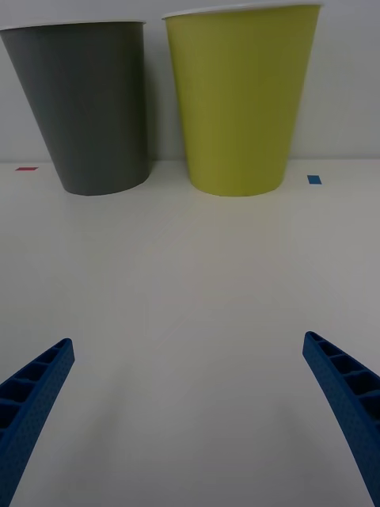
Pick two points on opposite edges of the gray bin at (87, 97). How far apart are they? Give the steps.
True span ≈ 23.1 cm
Edge pixels: (71, 24), (78, 193)
Span in pixels = sqrt((78 - 71)^2 + (193 - 24)^2) = 169 px
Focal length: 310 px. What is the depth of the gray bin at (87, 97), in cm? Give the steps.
Depth = focal length * true span / span in pixels = 310 * 23.1 / 169 = 42.4 cm
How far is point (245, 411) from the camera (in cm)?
20.3
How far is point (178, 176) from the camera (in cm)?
56.2
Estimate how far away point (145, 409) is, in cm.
20.8
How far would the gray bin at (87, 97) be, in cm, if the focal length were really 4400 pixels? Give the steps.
Depth = focal length * true span / span in pixels = 4400 * 23.1 / 169 = 601.4 cm
